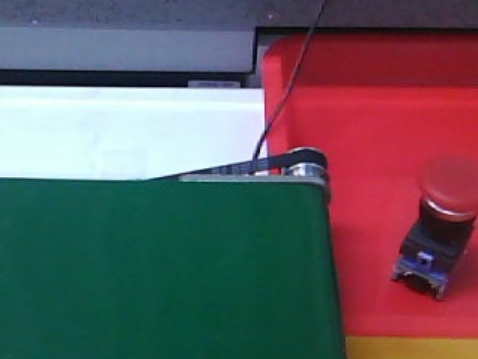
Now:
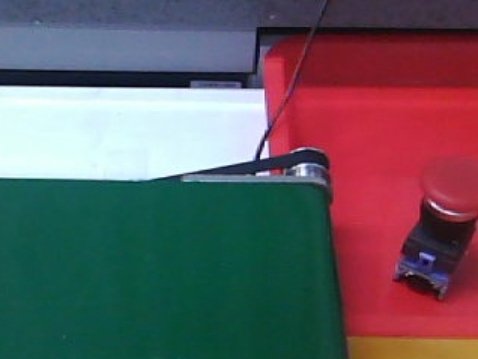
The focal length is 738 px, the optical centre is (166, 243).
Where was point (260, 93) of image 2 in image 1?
[259, 93]
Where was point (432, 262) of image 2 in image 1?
[430, 261]
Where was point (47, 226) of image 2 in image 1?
[44, 225]
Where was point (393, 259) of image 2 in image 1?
[391, 258]
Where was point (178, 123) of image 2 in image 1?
[176, 123]
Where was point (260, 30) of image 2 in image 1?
[259, 30]
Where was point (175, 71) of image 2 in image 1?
[173, 71]
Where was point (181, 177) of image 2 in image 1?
[178, 177]
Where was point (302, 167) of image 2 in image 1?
[301, 167]
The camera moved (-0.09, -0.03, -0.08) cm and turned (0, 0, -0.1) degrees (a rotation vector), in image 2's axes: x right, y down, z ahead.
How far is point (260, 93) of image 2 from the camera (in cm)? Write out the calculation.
Same point in image 1: (259, 93)
Lens distortion: small
Without the rotation = (259, 93) rotated by (0, 0, 0.1) degrees = (259, 93)
Parallax in x = 259 − 260 = -1 px, too small to triangulate
Depth ≈ 54.7 cm
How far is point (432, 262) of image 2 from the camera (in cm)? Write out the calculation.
Same point in image 1: (430, 261)
Lens distortion: small
Without the rotation = (430, 261) rotated by (0, 0, 0.1) degrees = (430, 261)
Parallax in x = 430 − 432 = -2 px, too small to triangulate
Depth ≈ 40.0 cm
